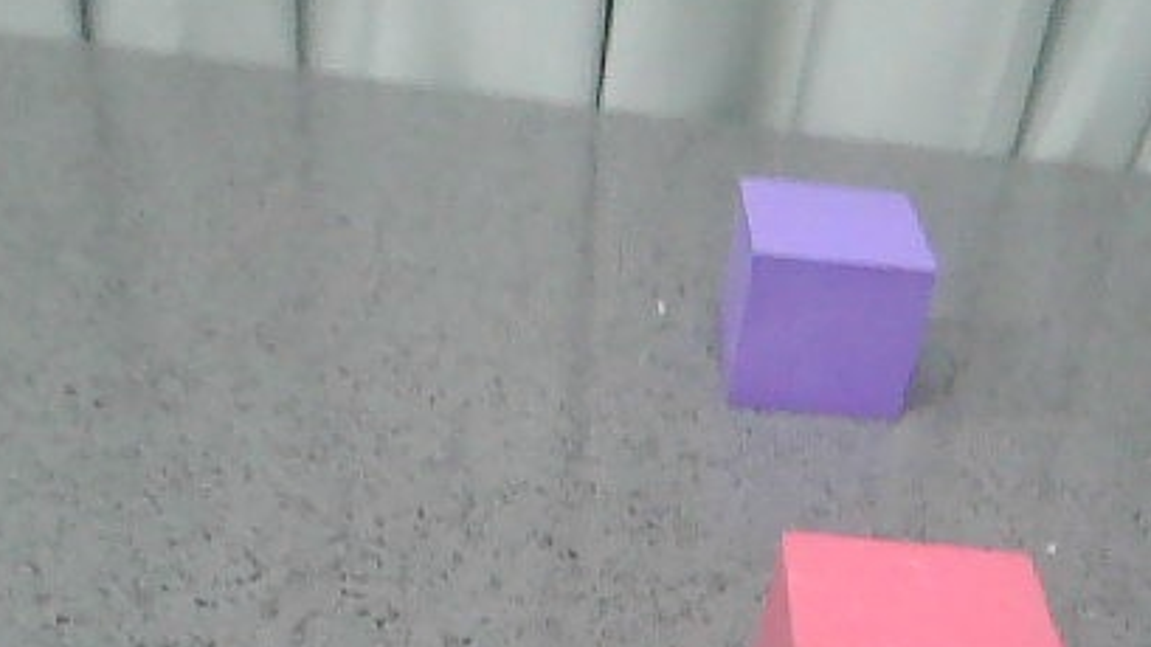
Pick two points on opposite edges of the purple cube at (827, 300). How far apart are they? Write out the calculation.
Real span ≈ 7.9 cm
Edge pixels: (816, 410), (839, 186)
Apparent span = √((839 - 816)² + (410 - 186)²) = 225 px
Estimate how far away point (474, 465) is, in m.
0.42
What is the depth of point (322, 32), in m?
0.66
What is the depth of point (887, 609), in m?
0.30
